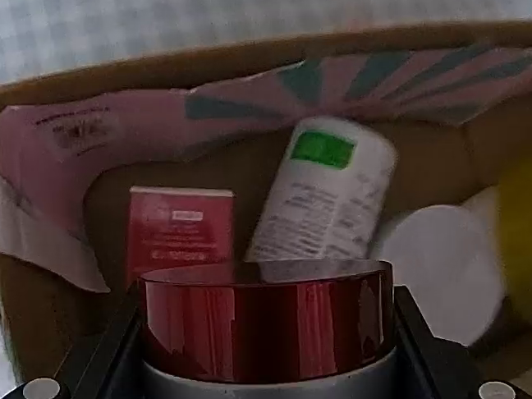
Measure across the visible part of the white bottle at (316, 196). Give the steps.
Real size ≈ 4.6 cm
Edges: (273, 181), (378, 219)
Size in pixels = √((378 - 273)² + (219 - 181)²) = 112 px
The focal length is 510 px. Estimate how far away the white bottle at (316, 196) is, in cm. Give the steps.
Depth = focal length × real size / size in pixels = 510 × 4.6 / 112 = 20.9 cm
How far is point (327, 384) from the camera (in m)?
0.085
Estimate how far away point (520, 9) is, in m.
0.286
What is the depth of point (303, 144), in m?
0.205
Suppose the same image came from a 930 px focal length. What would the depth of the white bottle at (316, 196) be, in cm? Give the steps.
Depth = focal length × real size / size in pixels = 930 × 4.6 / 112 = 38.2 cm
